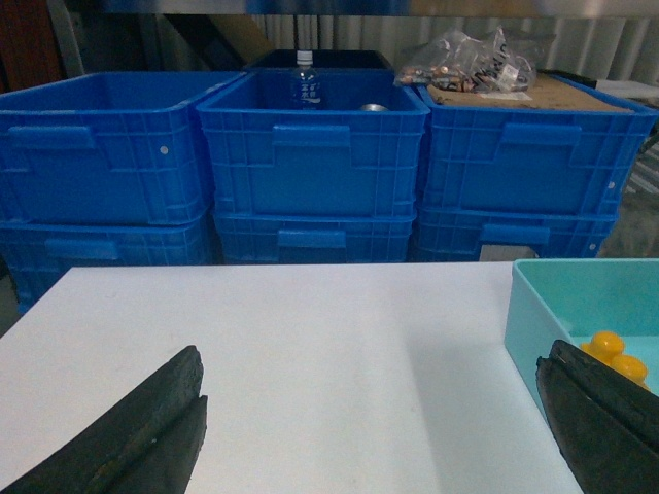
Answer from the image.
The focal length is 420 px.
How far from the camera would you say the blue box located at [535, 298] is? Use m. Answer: 0.375 meters.
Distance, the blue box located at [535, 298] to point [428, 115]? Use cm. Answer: 33.6 centimeters.
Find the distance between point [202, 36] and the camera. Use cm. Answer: 126.3 centimeters.
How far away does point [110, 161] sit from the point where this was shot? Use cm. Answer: 54.2 centimeters.
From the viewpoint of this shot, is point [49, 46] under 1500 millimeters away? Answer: Yes.
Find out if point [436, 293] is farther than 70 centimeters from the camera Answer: No.
